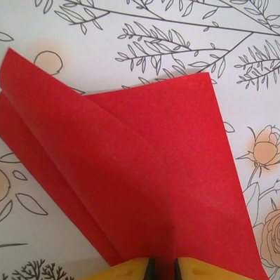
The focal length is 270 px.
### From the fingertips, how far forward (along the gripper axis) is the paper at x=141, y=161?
Around 1.1 cm

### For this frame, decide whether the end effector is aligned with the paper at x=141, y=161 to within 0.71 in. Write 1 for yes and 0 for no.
0

